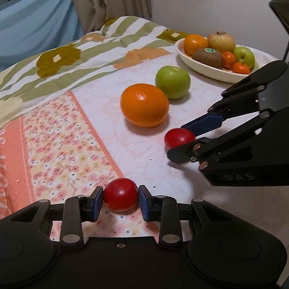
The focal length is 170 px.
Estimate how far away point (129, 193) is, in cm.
14.1
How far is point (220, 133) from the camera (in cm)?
19.6
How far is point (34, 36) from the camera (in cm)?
99.2
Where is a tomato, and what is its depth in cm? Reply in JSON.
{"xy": [120, 194], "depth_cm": 14.0}
